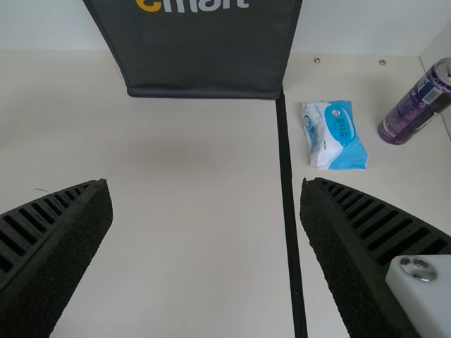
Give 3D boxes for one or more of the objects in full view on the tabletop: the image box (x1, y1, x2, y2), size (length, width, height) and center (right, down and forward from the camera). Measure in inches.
blue white wipes pack: [301, 101, 368, 170], [5.0, 3.4, 2.2], [7.1, -2.3, 18.7] in

